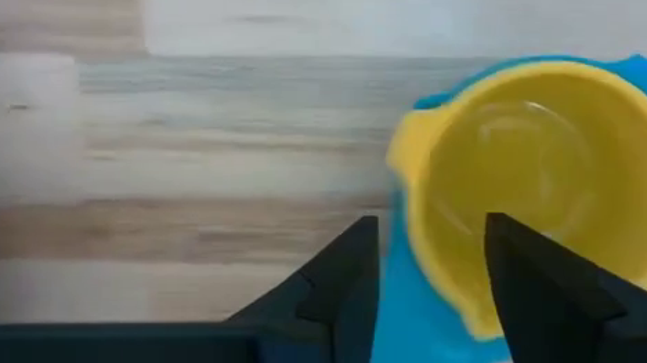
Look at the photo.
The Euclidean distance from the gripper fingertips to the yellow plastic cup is 8.3 cm.
